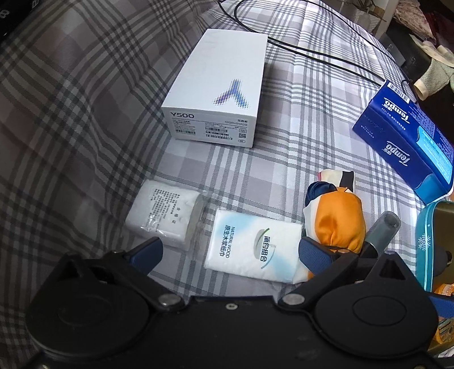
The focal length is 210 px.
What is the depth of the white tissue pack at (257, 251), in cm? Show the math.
True size ≈ 4.9 cm
Endpoints: (253, 277), (264, 217)
Size in the image = √((264 - 253)² + (277 - 217)²) = 61 px
Depth = focal length · true size / size in the image = 210 · 4.9 / 61 = 16.9 cm
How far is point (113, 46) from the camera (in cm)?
14.7
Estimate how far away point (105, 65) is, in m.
0.145
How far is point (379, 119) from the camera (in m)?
0.199
